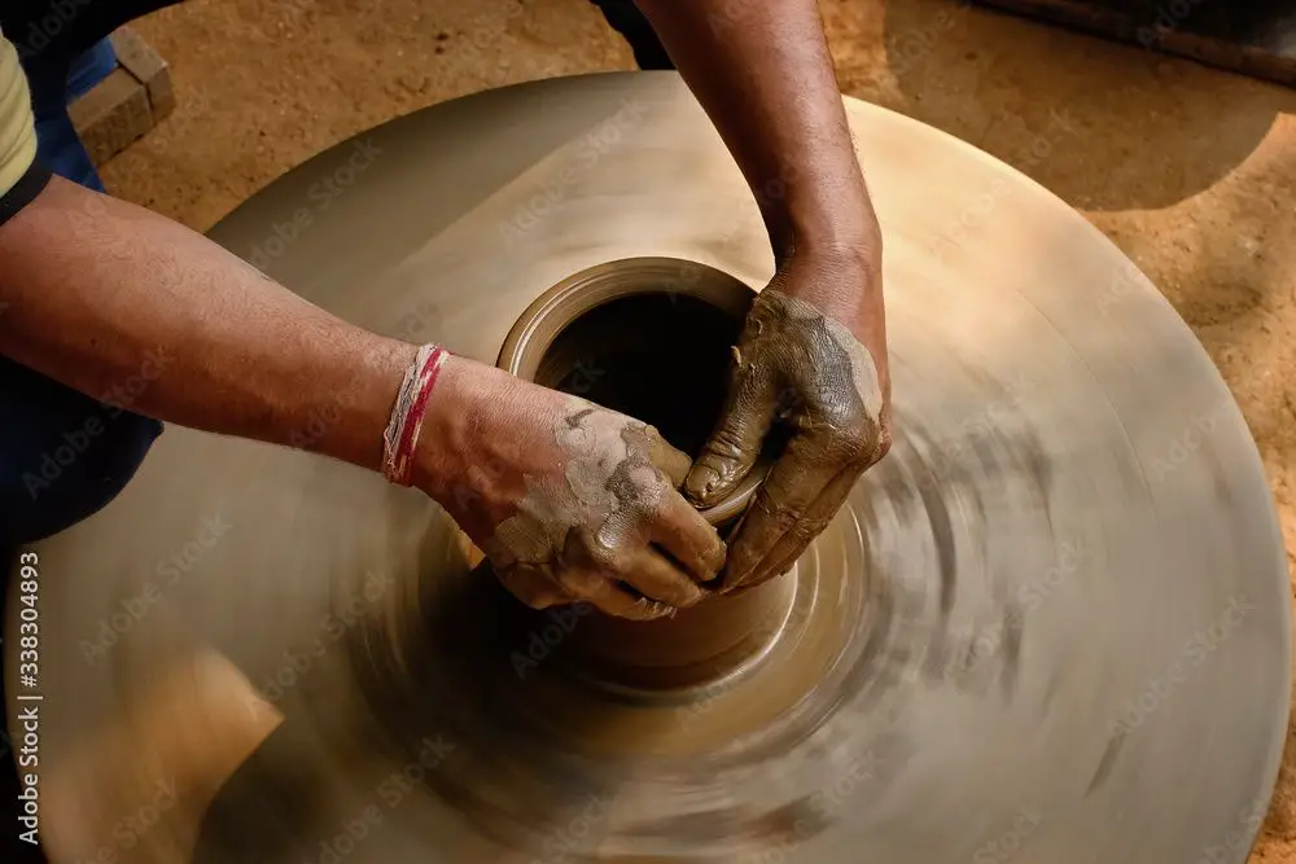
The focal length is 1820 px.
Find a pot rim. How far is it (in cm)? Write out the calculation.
Position in the image: (621, 288)
Edge pixels: (559, 283), (769, 466)
Apparent size = sqrt((769 - 559)**2 + (466 - 283)**2) = 279 px
Actual size ~ 12.0 cm
Distance from the camera = focal length * actual size / apparent size = 1820 * 12.0 / 279 = 78.3 cm
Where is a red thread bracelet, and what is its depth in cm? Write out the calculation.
Position in the image: (410, 413)
Edge pixels: (389, 479), (432, 345)
Apparent size = sqrt((432 - 389)**2 + (479 - 345)**2) = 141 px
Actual size ~ 6.0 cm
Distance from the camera = focal length * actual size / apparent size = 1820 * 6.0 / 141 = 77.4 cm
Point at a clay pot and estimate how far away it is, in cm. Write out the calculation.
Position in the image: (678, 394)
Edge pixels: (624, 262), (694, 685)
Apparent size = sqrt((694 - 624)**2 + (685 - 262)**2) = 429 px
Actual size ~ 19.4 cm
Distance from the camera = focal length * actual size / apparent size = 1820 * 19.4 / 429 = 82.3 cm
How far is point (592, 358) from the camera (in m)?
0.818
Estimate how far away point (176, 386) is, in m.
0.784
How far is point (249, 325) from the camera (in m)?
0.780
